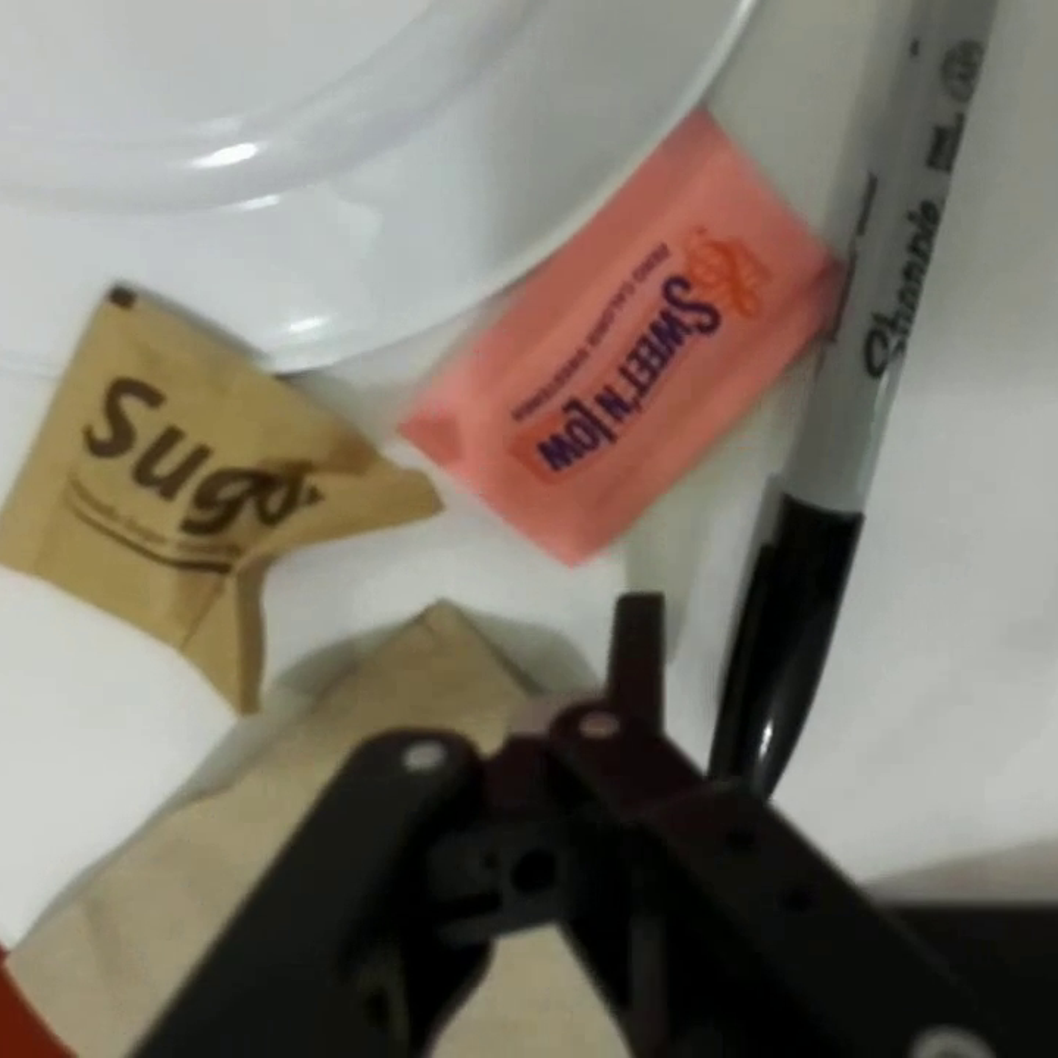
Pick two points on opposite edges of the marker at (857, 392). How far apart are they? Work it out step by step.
Actual span ≈ 1.1 cm
Endpoints: (813, 380), (891, 401)
Span in the image = √((891 − 813)² + (401 − 380)²) = 81 px
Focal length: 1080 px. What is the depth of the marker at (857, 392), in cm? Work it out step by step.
Depth = focal length × actual span ÷ span in the image = 1080 × 1.1 ÷ 81 = 14.7 cm
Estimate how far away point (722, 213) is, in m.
0.15
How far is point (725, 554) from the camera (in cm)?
16.6
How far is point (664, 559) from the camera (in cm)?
16.6
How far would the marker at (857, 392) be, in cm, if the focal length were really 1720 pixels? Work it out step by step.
Depth = focal length × actual span ÷ span in the image = 1720 × 1.1 ÷ 81 = 23.4 cm
